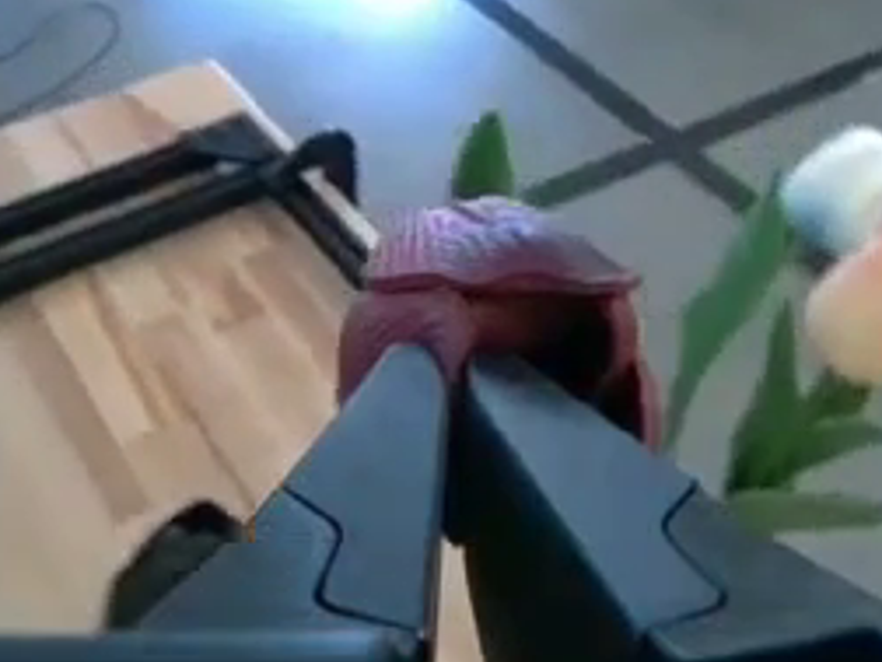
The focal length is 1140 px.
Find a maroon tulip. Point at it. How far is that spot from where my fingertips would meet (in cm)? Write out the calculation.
Where the fingertips would meet: at (470, 402), depth ≈ 10.9 cm
Maroon tulip: at (488, 285), depth ≈ 10.8 cm
Forward = object depth - fingertip depth = 10.8 - 10.9 = -0.1 cm
Right of the fingertips ≈ 0.2 cm
Down from the fingertips ≈ -1.1 cm
Straight-line distance = √(forward² + right² + down²) = √((-0.1)² + 0.2² + (-1.1)²) = 1.1 cm
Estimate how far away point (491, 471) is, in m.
0.086
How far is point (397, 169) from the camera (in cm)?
218.8
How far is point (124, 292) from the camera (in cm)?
76.3
